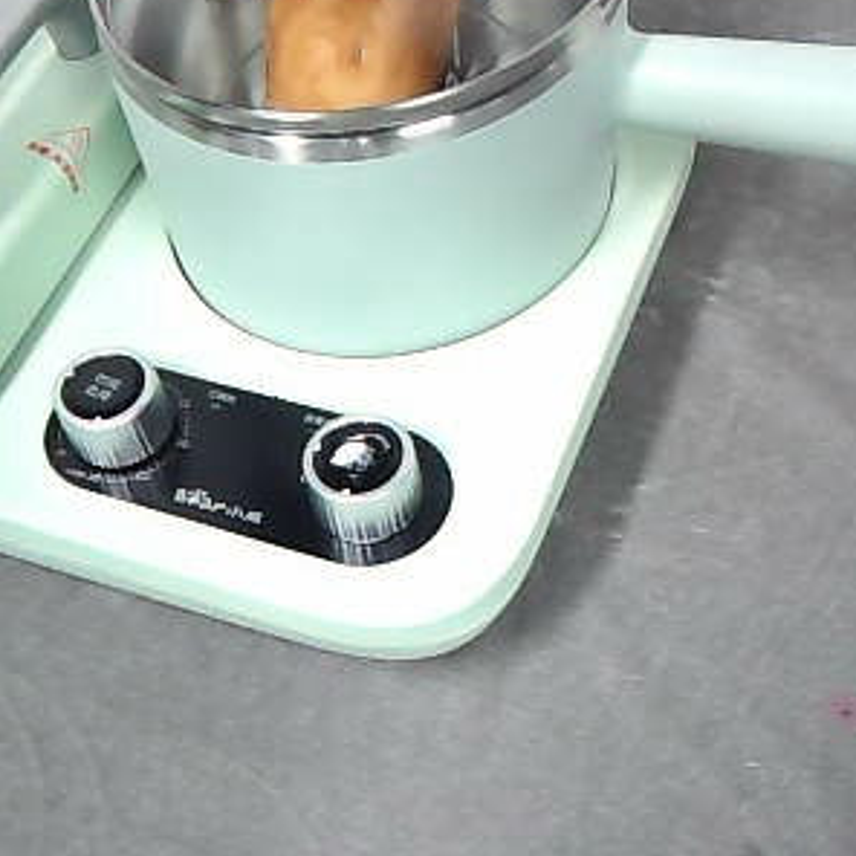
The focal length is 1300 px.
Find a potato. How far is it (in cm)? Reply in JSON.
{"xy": [336, 27], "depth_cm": 38.0}
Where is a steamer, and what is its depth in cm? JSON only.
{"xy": [380, 215], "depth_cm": 36.4}
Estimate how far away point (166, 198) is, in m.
0.403
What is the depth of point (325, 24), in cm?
38.1
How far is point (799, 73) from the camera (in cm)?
36.0
